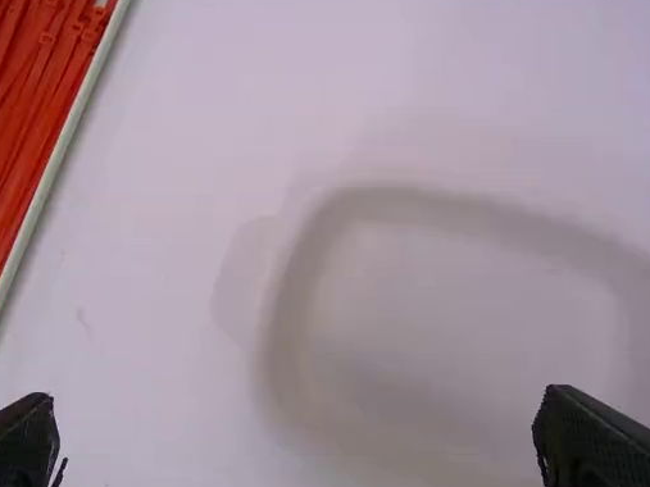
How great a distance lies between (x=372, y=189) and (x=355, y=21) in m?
0.110

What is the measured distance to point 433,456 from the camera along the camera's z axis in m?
0.252

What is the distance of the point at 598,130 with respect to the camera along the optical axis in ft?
0.936

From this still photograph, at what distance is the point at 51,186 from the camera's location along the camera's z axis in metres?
0.298

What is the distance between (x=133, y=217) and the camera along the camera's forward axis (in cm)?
29.0

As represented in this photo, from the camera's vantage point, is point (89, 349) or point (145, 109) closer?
point (89, 349)

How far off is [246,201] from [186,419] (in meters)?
0.123

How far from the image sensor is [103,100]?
1.013ft

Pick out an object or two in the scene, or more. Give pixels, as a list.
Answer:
- clear dish [460,318]

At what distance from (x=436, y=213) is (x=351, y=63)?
0.347 feet

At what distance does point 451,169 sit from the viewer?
28.5 cm

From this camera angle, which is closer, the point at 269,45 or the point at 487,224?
the point at 487,224

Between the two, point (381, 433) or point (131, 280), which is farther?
point (131, 280)

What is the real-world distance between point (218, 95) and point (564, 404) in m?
0.269

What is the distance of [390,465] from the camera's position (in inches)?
9.96

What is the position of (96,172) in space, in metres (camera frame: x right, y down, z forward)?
(-0.139, -0.043, 0.298)

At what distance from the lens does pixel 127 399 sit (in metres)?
0.268

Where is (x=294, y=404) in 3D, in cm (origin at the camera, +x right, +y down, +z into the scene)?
(-1.6, 8.3, 26.2)
